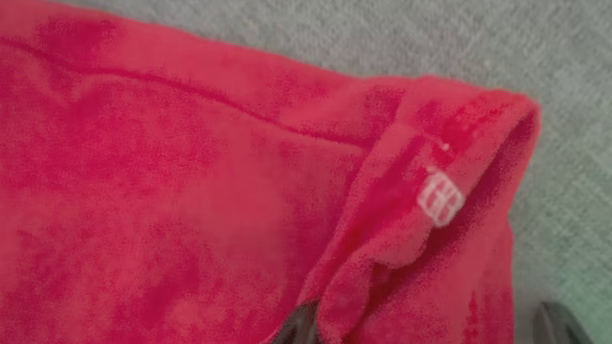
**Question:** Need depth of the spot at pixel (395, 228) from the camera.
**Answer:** 85 millimetres

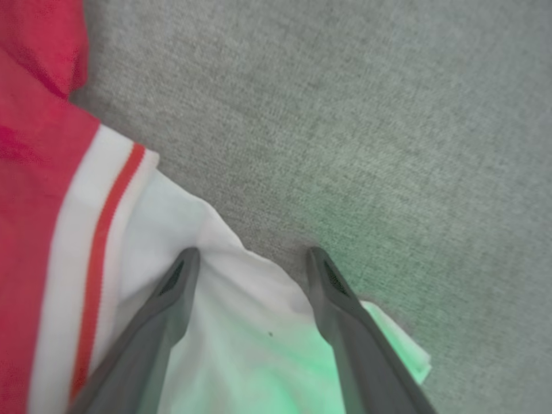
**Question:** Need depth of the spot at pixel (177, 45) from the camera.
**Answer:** 83 millimetres

